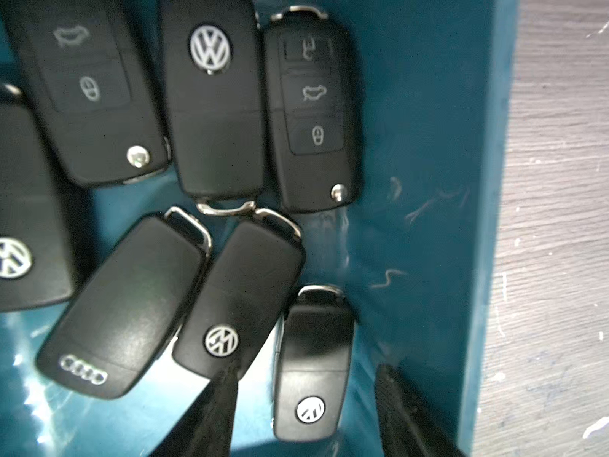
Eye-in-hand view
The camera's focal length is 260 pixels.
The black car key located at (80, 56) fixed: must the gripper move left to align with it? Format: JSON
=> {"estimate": true}
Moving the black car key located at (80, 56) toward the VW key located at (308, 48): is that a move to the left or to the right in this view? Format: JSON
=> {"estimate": "right"}
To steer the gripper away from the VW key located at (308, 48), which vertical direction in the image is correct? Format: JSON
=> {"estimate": "down"}
